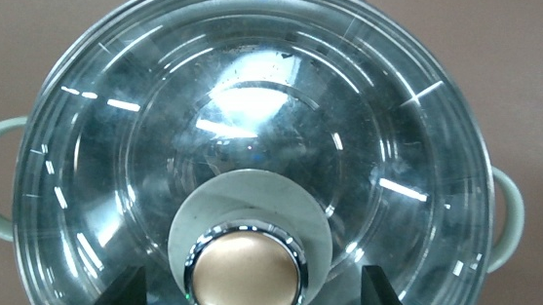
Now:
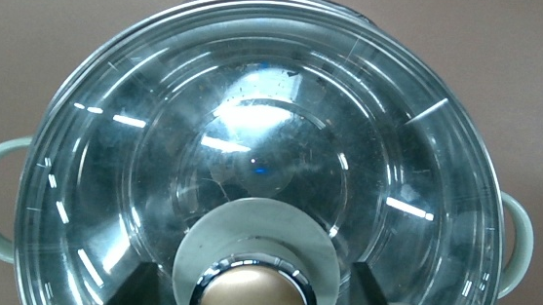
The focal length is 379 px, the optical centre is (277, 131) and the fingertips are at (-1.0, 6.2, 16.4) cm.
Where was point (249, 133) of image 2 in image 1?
[243, 116]
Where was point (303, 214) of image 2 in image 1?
[296, 185]
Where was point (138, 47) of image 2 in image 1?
[130, 26]
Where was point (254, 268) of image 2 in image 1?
[247, 235]
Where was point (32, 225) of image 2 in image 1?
[30, 211]
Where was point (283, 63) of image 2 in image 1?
[277, 45]
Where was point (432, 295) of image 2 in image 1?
[424, 275]
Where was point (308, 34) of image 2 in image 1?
[303, 12]
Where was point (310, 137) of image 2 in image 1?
[304, 119]
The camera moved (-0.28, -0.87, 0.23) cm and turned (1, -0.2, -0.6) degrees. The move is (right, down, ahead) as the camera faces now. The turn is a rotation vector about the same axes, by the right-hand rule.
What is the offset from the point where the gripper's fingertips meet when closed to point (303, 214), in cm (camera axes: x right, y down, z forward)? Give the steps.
Same point in image 1: (296, 185)
Lens distortion: small
Corrected for the turn = (296, 185) rotated by (-1, 0.2, 0.6) degrees = (297, 192)
Disparity in y = 192 - 214 = -22 px
Pixels from centre = 192 - 131 = 61 px
Depth = (focal length * move down - pixels from centre * move ahead) / disparity = (379 * (-0.87) - 61 * 0.23) / (-22) = (-329.73 - 14.03) / (-22) = -343.76 / (-22) = 15.6 cm
Right of the camera = (x - centre x) * depth / focal length = (303 - 277) * 15.6 / 379 = 1.1 cm
Down from the camera = (y - centre y) * depth / focal length = (214 - 131) * 15.6 / 379 = 3.4 cm
Offset = (right, down, depth) - fingertips = (1.1, 3.4, 15.6) - (-1.0, 6.2, 16.4) = (2.1, -2.8, -0.8) cm
Between the fingers? no
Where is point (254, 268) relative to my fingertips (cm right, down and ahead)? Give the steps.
Same point in image 1: (247, 235)
Lens distortion: small
Corrected for the turn = (247, 235) rotated by (-1, 0.2, 0.6) degrees = (247, 242)
Disparity in y = 242 - 268 = -26 px
Pixels from centre = 242 - 131 = 111 px
Depth = (focal length * move down - pixels from centre * move ahead) / disparity = (379 * (-0.87) - 111 * 0.23) / (-26) = (-329.73 - 25.53) / (-26) = -355.26 / (-26) = 13.7 cm
Right of the camera = (x - centre x) * depth / focal length = (254 - 277) * 13.7 / 379 = -0.8 cm
Down from the camera = (y - centre y) * depth / focal length = (268 - 131) * 13.7 / 379 = 5.0 cm
Offset = (right, down, depth) - fingertips = (-0.8, 5.0, 13.7) - (-1.0, 6.2, 16.4) = (0.2, -1.2, -2.7) cm
Between the fingers? maybe
